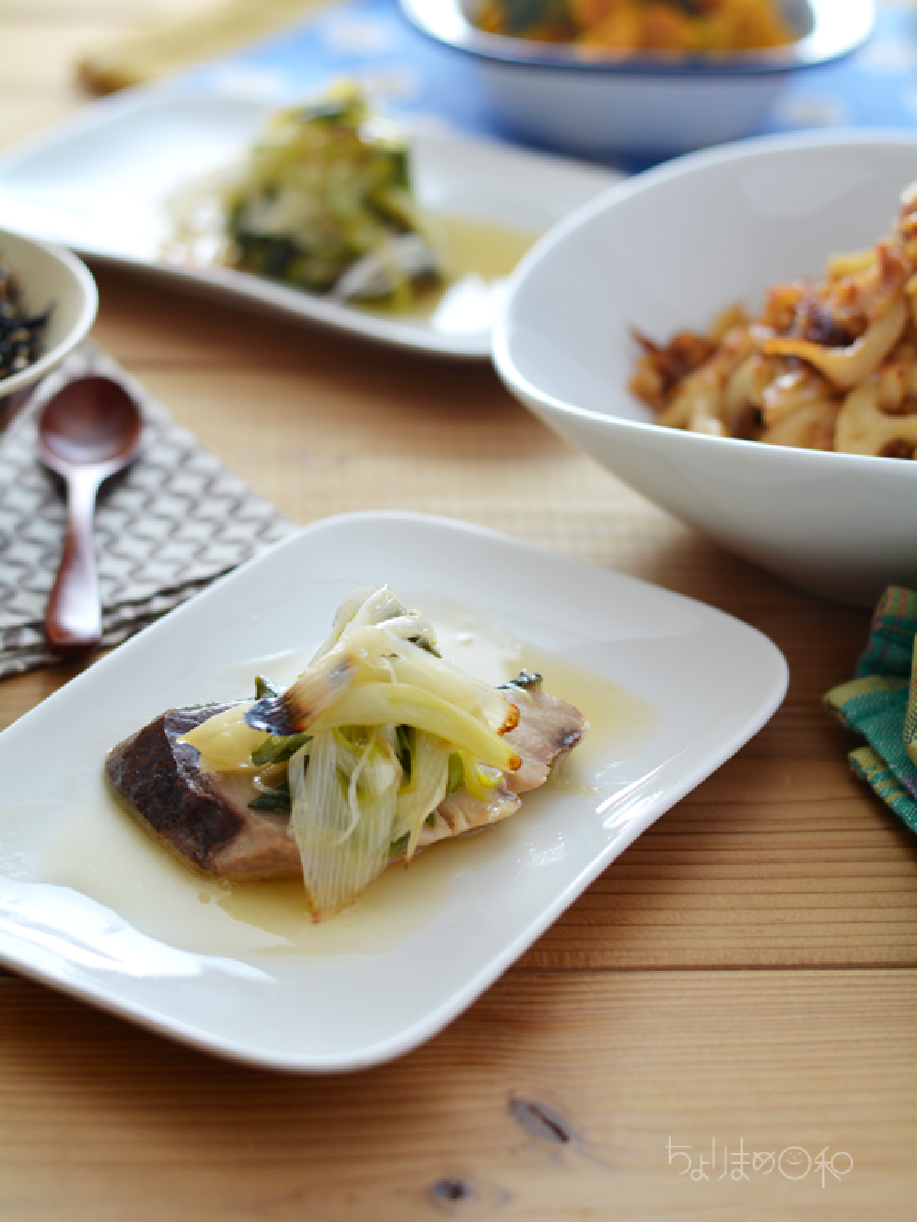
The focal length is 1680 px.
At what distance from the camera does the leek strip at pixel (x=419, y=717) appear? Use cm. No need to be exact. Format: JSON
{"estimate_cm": 40}
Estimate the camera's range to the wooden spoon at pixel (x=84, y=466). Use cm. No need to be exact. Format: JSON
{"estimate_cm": 55}
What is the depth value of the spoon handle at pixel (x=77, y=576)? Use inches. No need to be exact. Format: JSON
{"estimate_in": 20}
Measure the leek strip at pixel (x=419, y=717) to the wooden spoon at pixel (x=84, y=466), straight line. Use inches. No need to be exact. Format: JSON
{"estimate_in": 8}
